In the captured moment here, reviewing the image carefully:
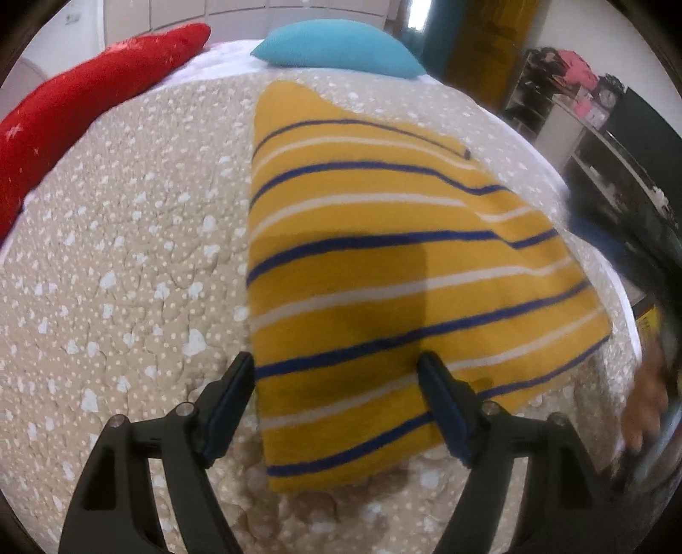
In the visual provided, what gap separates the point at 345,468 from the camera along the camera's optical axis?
88 mm

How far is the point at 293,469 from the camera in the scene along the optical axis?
8.5 centimetres

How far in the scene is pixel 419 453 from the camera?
98 millimetres

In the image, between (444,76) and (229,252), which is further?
(444,76)

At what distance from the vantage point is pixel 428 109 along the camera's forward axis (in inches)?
14.12

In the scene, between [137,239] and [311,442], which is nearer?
[311,442]

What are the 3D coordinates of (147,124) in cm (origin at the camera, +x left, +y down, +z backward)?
(29.6, -25.3, -27.0)

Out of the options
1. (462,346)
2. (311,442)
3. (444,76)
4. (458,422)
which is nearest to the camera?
(458,422)

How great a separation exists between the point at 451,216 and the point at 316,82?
15.94 inches

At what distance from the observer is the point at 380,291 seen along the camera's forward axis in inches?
4.13

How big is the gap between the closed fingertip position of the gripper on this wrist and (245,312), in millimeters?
62

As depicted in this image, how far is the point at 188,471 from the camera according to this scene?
0.149 feet

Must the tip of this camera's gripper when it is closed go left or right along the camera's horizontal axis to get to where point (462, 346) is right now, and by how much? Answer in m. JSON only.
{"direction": "right", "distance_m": 0.059}

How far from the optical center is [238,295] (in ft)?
0.51

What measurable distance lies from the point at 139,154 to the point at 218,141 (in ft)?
0.37

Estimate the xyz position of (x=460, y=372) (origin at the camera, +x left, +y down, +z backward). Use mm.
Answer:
(-57, 40, -109)

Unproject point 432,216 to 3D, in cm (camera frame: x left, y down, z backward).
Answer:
(-4.8, -3.6, -12.5)

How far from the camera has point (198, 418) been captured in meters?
0.07

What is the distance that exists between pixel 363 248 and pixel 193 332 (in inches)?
4.39

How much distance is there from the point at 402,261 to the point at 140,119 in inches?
18.58

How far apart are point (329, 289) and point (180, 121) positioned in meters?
0.38

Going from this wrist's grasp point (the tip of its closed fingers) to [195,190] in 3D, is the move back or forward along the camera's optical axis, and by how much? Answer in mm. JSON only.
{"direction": "forward", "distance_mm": 71}

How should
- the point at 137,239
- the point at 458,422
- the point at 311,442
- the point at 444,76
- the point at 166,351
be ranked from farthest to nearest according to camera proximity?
the point at 444,76 → the point at 137,239 → the point at 166,351 → the point at 311,442 → the point at 458,422

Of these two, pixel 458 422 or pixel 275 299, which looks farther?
pixel 275 299

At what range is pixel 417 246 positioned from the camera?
11.5cm

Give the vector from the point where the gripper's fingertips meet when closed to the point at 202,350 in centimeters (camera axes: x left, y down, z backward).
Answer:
(7.8, 0.3, -0.5)

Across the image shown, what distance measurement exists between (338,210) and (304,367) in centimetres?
6.8
